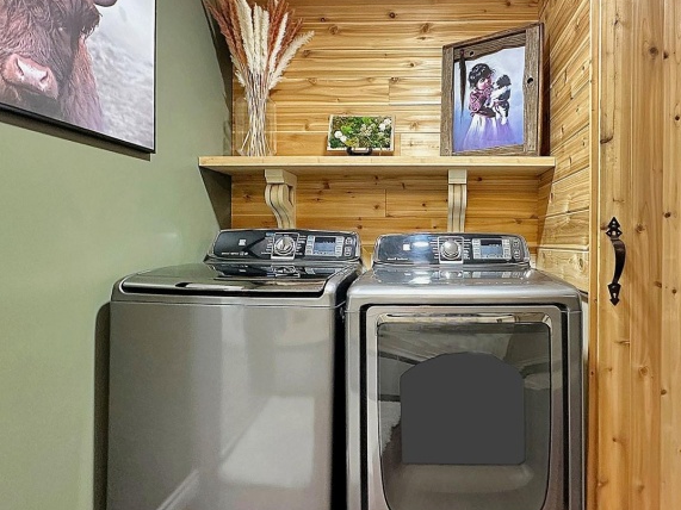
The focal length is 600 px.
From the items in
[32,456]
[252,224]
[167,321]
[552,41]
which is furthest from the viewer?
[252,224]

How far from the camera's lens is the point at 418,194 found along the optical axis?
8.85ft

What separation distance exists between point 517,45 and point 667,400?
1.46m

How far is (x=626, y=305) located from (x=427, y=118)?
1.28 meters

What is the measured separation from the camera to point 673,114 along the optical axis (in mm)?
1729

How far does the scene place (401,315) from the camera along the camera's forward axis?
1.67 metres

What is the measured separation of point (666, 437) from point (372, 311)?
945 mm

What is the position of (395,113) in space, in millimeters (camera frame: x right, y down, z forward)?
(244, -631, 2697)

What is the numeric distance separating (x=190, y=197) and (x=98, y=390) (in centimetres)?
86

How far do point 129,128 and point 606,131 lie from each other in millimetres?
1413

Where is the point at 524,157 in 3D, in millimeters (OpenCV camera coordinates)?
(701, -371, 2309)

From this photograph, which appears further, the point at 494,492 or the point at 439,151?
the point at 439,151

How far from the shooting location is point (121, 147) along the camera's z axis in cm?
184

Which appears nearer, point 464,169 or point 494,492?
point 494,492

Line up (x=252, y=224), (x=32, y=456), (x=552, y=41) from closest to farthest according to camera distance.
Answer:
(x=32, y=456), (x=552, y=41), (x=252, y=224)

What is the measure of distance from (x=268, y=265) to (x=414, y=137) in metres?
0.94

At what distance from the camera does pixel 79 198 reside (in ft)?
5.31

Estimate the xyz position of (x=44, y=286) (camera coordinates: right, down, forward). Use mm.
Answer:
(-730, 78, 1476)

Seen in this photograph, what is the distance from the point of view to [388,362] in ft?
5.49

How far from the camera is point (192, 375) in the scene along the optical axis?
1694 mm

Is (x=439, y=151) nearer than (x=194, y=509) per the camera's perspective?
No

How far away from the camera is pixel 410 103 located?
8.83 feet

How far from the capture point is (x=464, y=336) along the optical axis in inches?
65.3
